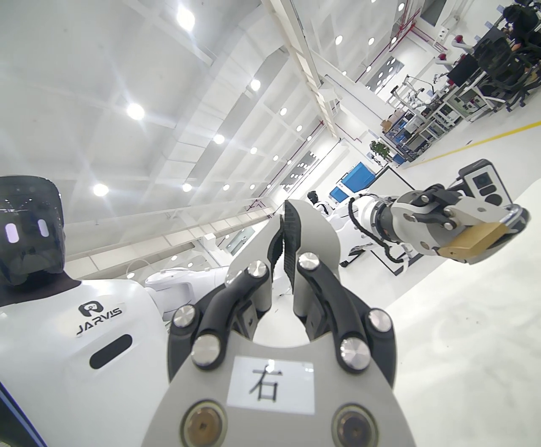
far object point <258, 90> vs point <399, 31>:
point <399, 31>
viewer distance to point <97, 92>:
2.28 m
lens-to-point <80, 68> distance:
1.97 m
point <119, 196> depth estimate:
3.63 m
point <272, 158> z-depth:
6.29 m
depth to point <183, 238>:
5.44 m
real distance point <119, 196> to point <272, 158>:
4.18 m
